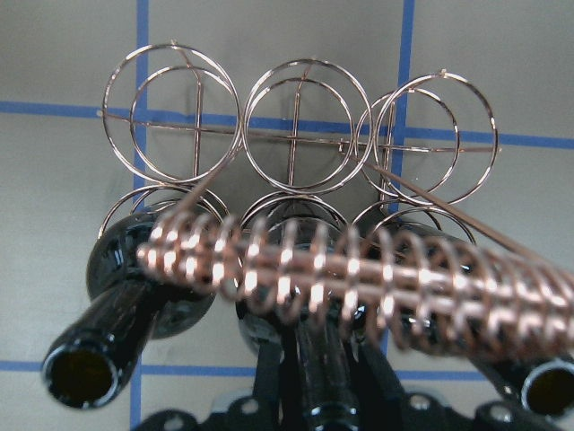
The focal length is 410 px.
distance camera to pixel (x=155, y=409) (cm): 40
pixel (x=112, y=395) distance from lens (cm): 14
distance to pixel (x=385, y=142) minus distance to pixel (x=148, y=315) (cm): 22
